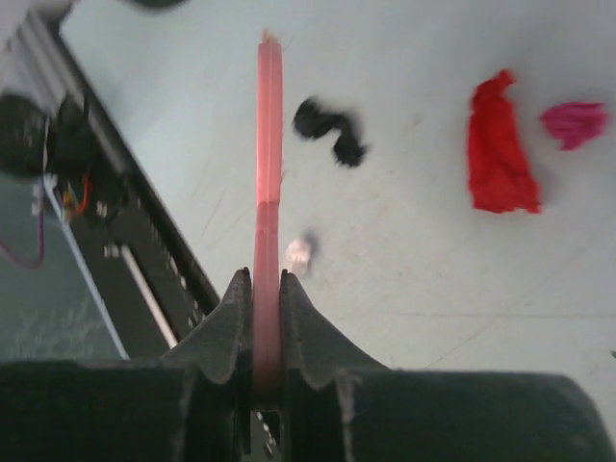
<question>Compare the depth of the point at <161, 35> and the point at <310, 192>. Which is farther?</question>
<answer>point at <161, 35></answer>
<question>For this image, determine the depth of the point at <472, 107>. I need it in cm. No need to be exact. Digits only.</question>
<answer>35</answer>
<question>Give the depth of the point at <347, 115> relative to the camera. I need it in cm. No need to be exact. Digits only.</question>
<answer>41</answer>
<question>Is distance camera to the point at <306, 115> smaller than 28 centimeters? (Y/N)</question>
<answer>N.</answer>
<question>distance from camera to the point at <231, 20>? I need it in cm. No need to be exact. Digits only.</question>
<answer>48</answer>
